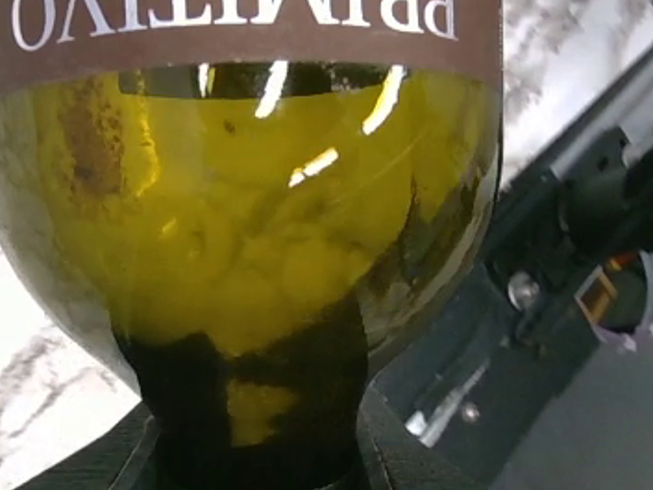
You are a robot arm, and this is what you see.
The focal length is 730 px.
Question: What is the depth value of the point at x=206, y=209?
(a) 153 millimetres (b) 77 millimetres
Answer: b

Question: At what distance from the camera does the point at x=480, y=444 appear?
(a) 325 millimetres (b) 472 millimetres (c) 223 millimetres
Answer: b

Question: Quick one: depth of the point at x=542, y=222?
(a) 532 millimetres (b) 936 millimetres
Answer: a

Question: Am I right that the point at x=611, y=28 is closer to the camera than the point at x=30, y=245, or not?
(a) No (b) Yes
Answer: a

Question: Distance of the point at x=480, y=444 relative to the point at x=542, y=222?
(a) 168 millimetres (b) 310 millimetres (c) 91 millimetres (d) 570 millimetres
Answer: a

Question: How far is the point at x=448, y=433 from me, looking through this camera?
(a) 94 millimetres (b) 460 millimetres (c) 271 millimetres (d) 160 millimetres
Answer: b

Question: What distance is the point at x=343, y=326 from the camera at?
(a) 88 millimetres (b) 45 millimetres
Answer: a

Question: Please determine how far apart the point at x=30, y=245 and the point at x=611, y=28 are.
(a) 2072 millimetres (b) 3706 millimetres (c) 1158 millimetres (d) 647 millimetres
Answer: d

